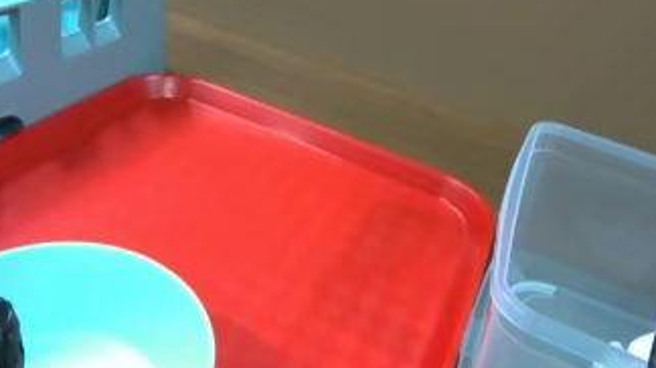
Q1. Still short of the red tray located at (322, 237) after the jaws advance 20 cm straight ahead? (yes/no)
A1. Yes.

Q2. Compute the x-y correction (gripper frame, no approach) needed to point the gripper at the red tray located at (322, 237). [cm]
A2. To center the red tray located at (322, 237) on the tool axis, the gripper moves 1.0 cm left and 18.2 cm down.

